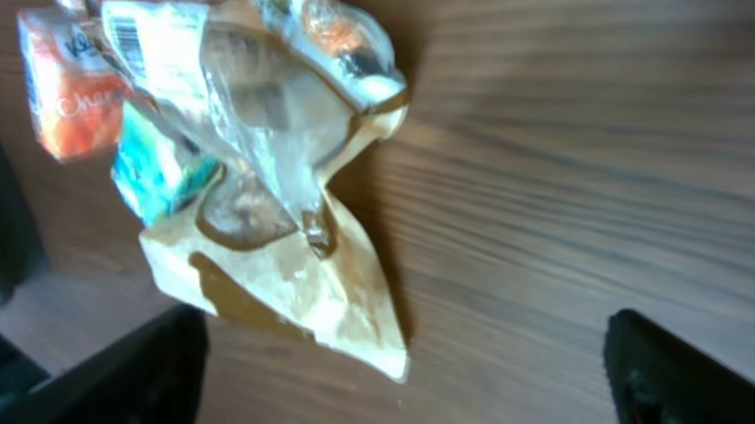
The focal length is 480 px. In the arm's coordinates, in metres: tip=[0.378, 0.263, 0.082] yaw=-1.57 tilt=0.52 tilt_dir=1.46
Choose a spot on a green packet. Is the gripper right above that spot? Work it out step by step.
Green packet: at (163, 170)
Spot straight below the gripper: (547, 174)
Error right in the picture ≈ -0.188 m
Error up in the picture ≈ -0.031 m
Picture right, in the arm's axes = (cos(yaw), sin(yaw)) = (cos(-1.57), sin(-1.57)) = (0.001, -1.000)
Picture up, in the arm's axes = (-sin(yaw), cos(yaw)) = (1.000, 0.001)
Move = error right * picture right + error up * picture up = -0.188 * (0.001, -1.000) + (-0.031) * (1.000, 0.001) = (-0.031, 0.188) m
New position = tip + move = (0.378, 0.263) + (-0.031, 0.188) = (0.347, 0.451) m
Distance to move = sqrt((-0.031)^2 + 0.188^2) = 0.191 m
Lined up (within 0.02 m)? 0.191 >= 0.02, so no
